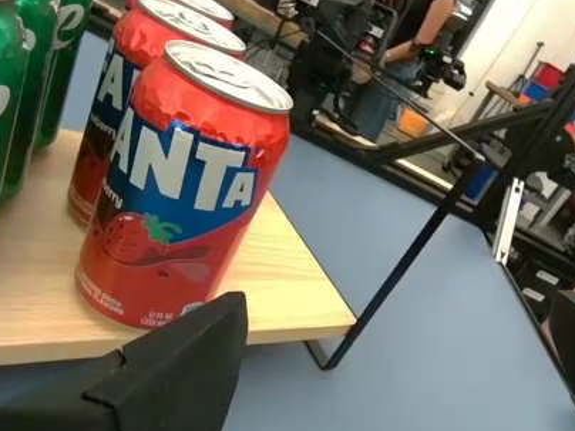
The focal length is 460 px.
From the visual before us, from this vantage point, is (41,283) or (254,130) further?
(41,283)

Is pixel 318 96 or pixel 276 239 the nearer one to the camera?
pixel 276 239

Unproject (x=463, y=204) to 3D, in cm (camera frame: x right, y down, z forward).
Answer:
(31.5, -2.1, 79.3)

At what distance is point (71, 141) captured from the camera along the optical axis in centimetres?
34.9

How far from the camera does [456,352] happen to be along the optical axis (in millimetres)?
400

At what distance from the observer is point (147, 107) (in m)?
0.18

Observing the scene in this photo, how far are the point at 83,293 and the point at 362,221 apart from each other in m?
0.38

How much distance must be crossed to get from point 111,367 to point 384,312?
0.35 meters

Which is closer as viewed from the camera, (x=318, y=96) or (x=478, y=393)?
(x=478, y=393)

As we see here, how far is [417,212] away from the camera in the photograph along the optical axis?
2.272 feet

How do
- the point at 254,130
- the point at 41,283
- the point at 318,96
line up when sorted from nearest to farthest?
the point at 254,130 → the point at 41,283 → the point at 318,96

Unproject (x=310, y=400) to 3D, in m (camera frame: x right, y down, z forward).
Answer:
(0.015, 0.112, 0.275)

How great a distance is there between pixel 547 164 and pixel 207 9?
0.70 m

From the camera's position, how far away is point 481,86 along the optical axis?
443.8cm

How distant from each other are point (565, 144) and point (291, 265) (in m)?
0.66

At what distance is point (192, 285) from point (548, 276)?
0.82m

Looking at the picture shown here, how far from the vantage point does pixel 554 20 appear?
4092 mm

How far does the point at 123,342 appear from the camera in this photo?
230 mm

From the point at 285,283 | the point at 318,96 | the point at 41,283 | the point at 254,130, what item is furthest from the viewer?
the point at 318,96

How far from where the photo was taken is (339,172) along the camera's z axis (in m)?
0.68

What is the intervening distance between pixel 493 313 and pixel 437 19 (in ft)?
6.58

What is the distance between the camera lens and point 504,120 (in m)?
0.74

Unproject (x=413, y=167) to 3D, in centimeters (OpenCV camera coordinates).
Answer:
(23.6, -9.1, 84.3)
